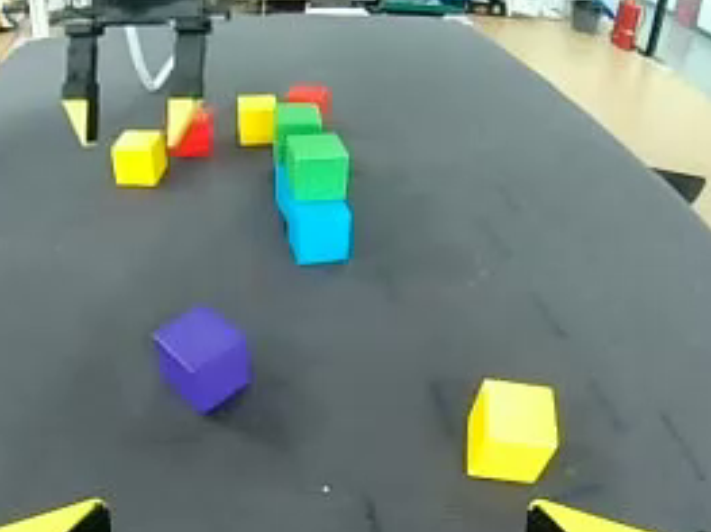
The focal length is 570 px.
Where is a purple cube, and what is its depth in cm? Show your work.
Position in the image: (204, 355)
Endpoints: (179, 318), (230, 395)
Size in pixels = √((230 - 179)² + (395 - 318)²) = 92 px
Actual size ≈ 3.9 cm
Distance from the camera = focal length · actual size / size in pixels = 570 · 3.9 / 92 = 24.2 cm
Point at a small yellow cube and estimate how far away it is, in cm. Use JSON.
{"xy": [252, 106], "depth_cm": 42.2}
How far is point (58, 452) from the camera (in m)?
0.218
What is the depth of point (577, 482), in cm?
22.2
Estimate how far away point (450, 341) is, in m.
0.282
